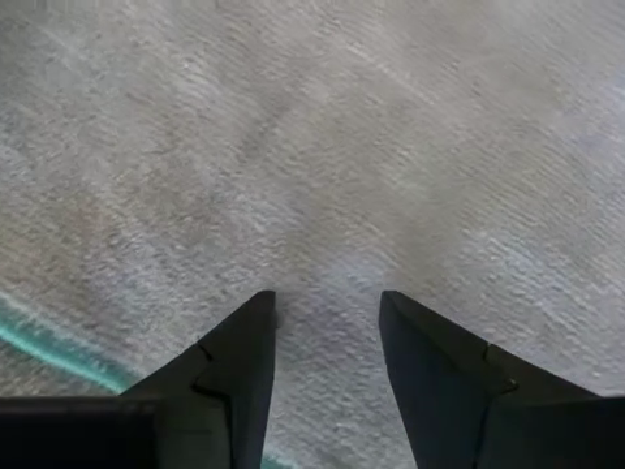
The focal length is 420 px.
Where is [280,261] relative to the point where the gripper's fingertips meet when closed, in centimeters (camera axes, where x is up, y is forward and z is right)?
(1.3, 0.8, -1.5)

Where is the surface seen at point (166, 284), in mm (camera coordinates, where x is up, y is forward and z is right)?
(-14, 112, -40)

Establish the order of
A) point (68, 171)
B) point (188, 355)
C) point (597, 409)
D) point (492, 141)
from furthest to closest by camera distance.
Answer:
point (492, 141) > point (68, 171) > point (188, 355) > point (597, 409)

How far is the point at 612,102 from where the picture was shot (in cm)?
13.8

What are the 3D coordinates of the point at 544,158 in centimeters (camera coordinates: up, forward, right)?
(2.4, 13.3, 7.2)

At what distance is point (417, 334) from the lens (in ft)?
0.269

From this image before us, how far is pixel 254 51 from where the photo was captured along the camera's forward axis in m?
0.120

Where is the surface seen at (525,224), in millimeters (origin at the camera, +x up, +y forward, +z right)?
(3, 131, 65)

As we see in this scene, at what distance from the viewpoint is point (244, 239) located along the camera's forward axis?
116 mm

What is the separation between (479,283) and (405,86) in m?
0.063

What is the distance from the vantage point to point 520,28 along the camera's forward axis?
13.4cm

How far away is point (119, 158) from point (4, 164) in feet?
0.096

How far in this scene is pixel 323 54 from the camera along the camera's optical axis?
12.3 centimetres

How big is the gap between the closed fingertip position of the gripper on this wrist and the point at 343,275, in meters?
0.014

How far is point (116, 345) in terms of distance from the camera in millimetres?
109

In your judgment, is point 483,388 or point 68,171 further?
point 68,171

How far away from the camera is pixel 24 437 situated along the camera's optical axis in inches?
1.33

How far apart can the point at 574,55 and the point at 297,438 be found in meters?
0.145

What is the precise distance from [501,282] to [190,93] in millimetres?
106

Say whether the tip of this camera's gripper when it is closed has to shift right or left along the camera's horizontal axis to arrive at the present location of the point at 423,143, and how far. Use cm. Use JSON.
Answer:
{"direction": "right", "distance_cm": 2.7}

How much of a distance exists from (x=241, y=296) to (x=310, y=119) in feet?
0.177

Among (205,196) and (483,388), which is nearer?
(483,388)

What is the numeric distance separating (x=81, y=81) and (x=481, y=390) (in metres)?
0.119

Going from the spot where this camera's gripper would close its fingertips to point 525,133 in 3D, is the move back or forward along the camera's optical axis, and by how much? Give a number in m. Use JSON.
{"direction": "forward", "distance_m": 0.023}

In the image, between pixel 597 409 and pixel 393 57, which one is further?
pixel 393 57

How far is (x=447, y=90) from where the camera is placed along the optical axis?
129mm

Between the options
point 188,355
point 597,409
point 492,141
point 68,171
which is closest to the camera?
point 597,409
